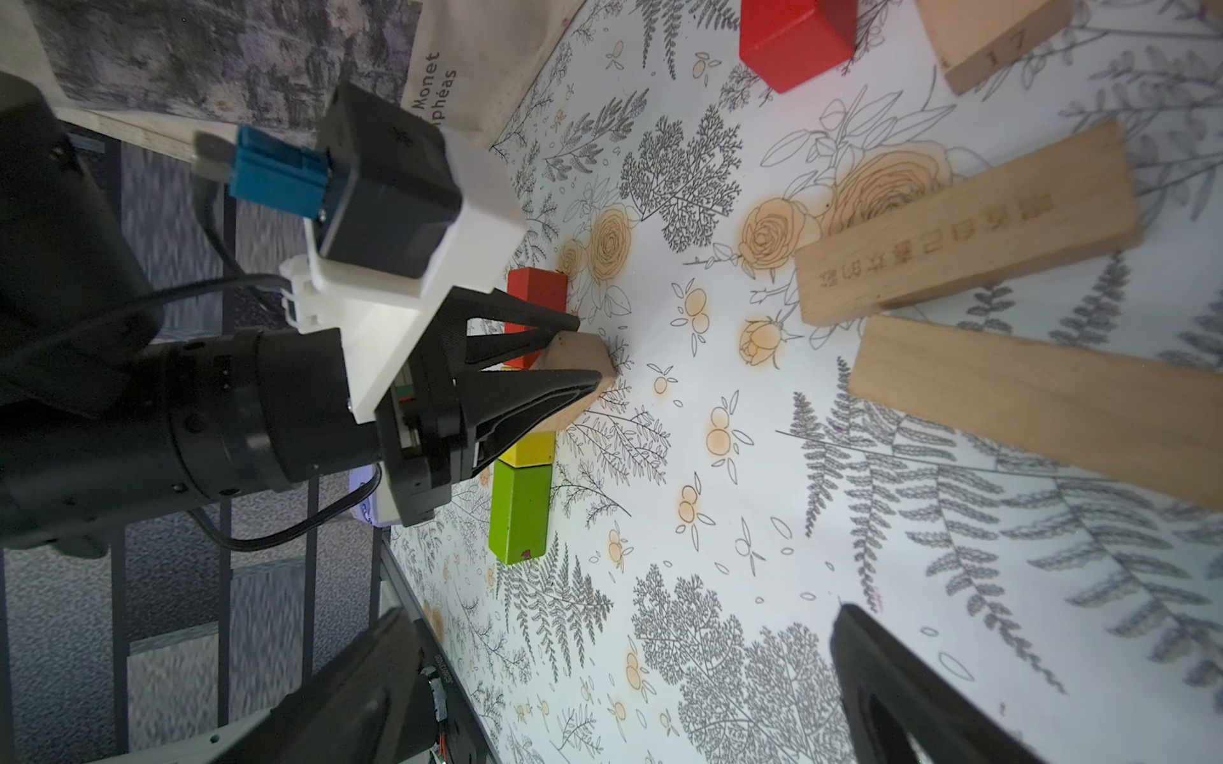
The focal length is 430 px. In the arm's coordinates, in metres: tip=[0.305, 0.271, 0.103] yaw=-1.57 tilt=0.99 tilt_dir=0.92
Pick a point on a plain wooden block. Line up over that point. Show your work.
Plain wooden block: pixel (1118, 415)
Where the gripper would land: (820, 548)
Error right in the picture: about 0.072 m
Error up in the picture: about 0.045 m
Picture right, in the arm's axes = (cos(yaw), sin(yaw)) = (cos(-1.57), sin(-1.57)) = (0.001, -1.000)
Picture up, in the arm's axes = (-sin(yaw), cos(yaw)) = (1.000, 0.001)
Move = error right * picture right + error up * picture up = 0.072 * (0.001, -1.000) + 0.045 * (1.000, 0.001) = (0.045, -0.072) m
New position = tip + move = (0.305, 0.271) + (0.045, -0.072) = (0.350, 0.199) m
Distance to move = sqrt(0.045^2 + (-0.072)^2) = 0.085 m
Lined up before moving (within 0.02 m)? 0.085 >= 0.02, so no
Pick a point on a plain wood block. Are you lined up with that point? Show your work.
Plain wood block: pixel (983, 33)
Where the gripper would land: (820, 548)
Error right in the picture: about 0.054 m
Error up in the picture: about 0.137 m
Picture right, in the arm's axes = (cos(yaw), sin(yaw)) = (cos(-1.57), sin(-1.57)) = (0.001, -1.000)
Picture up, in the arm's axes = (-sin(yaw), cos(yaw)) = (1.000, 0.001)
Move = error right * picture right + error up * picture up = 0.054 * (0.001, -1.000) + 0.137 * (1.000, 0.001) = (0.137, -0.054) m
New position = tip + move = (0.305, 0.271) + (0.137, -0.054) = (0.442, 0.217) m
Distance to move = sqrt(0.137^2 + (-0.054)^2) = 0.147 m
Lined up (within 0.02 m)? 0.147 >= 0.02, so no
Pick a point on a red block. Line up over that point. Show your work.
Red block: pixel (796, 35)
Where the gripper would land: (820, 548)
Error right in the picture: about 0.009 m (as if seen from straight overhead; perspective puts the point's pixel left of the landing spot)
Error up in the picture: about 0.160 m
Picture right, in the arm's axes = (cos(yaw), sin(yaw)) = (cos(-1.57), sin(-1.57)) = (0.001, -1.000)
Picture up, in the arm's axes = (-sin(yaw), cos(yaw)) = (1.000, 0.001)
Move = error right * picture right + error up * picture up = 0.009 * (0.001, -1.000) + 0.160 * (1.000, 0.001) = (0.160, -0.009) m
New position = tip + move = (0.305, 0.271) + (0.160, -0.009) = (0.465, 0.262) m
Distance to move = sqrt(0.160^2 + (-0.009)^2) = 0.160 m
Lined up before moving (within 0.02 m)? 0.160 >= 0.02, so no
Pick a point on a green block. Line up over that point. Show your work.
Green block: pixel (520, 484)
Where the gripper would land: (820, 548)
Error right in the picture: about -0.186 m
Error up in the picture: about 0.001 m
Picture right, in the arm's axes = (cos(yaw), sin(yaw)) = (cos(-1.57), sin(-1.57)) = (0.001, -1.000)
Picture up, in the arm's axes = (-sin(yaw), cos(yaw)) = (1.000, 0.001)
Move = error right * picture right + error up * picture up = -0.186 * (0.001, -1.000) + 0.001 * (1.000, 0.001) = (0.001, 0.186) m
New position = tip + move = (0.305, 0.271) + (0.001, 0.186) = (0.306, 0.457) m
Distance to move = sqrt(0.001^2 + 0.186^2) = 0.186 m
Lined up before moving (within 0.02 m)? 0.186 >= 0.02, so no
